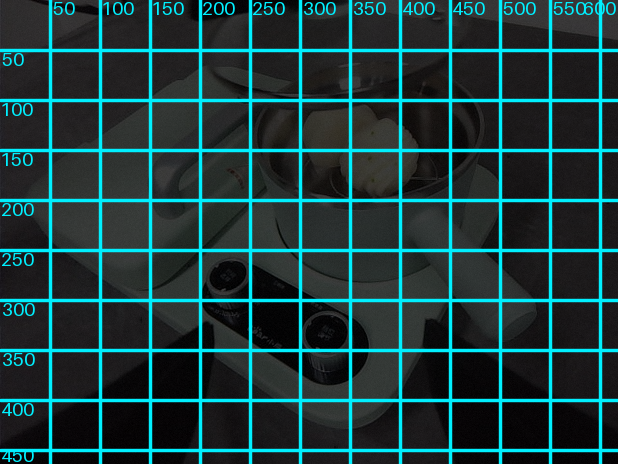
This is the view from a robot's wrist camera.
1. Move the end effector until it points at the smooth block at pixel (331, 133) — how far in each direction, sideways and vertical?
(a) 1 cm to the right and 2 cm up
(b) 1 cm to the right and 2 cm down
a
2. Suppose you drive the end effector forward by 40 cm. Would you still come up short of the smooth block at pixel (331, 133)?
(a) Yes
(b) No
b
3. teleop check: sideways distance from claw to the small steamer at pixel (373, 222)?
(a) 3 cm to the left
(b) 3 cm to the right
b
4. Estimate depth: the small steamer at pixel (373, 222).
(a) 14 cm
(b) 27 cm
b
